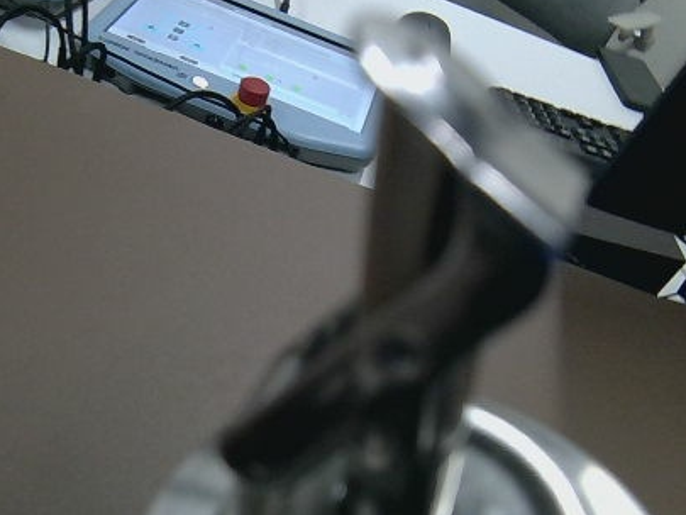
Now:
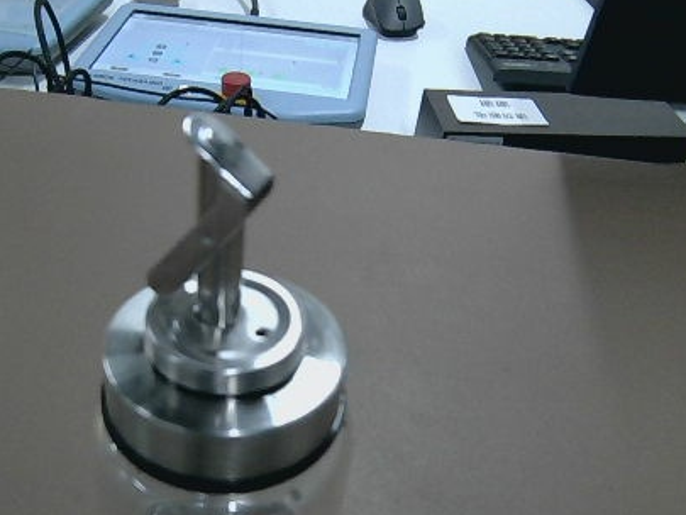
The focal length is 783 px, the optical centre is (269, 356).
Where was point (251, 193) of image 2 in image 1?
moved
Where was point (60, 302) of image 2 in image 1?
[36, 331]
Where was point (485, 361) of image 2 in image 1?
hidden
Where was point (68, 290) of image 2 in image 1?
[47, 318]
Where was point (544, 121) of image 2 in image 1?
hidden
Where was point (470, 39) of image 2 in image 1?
[490, 92]
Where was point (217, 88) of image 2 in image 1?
[234, 91]
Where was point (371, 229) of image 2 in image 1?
hidden
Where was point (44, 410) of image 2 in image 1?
[0, 461]
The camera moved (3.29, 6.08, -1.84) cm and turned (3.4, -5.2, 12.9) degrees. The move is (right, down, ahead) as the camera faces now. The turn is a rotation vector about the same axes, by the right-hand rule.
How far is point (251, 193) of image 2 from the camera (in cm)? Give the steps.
In image 1: it moved, so can't triangulate
Depth ≈ 13.5 cm
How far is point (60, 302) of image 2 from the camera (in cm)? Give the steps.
In image 1: (36, 331)
Lens distortion: small
Without the rotation = (36, 331) rotated by (-3.4, 5.2, -12.9) degrees = (116, 421)
Parallax in y = 421 - 302 = 119 px
Pixels from centre = 421 - 356 = 65 px
Depth = (focal length * move down - pixels from centre * move ahead) / parallax = (783 * 6.08 - 65 * (-1.84)) / 119 = (4760.64 - (-119.6)) / 119 = 4880.24 / 119 = 41.0 cm
